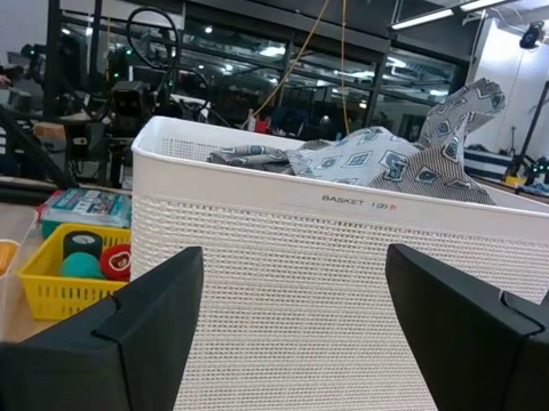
| measured depth of pixel column 547, row 346 | 2.2 inches. |
| farther from camera (pixel column 451, row 314 vs pixel column 16, row 239) | Pixel column 16, row 239. |
| est. distance pixel column 547, row 346 to pixel column 276, row 266 | 7.7 inches. |
| depth to pixel column 101, row 392 | 2.0 inches. |
| depth of pixel column 58, row 222 | 21.6 inches. |
| camera depth of pixel column 276, row 266 | 9.7 inches. |
| pixel column 520, row 233 depth | 10.9 inches. |
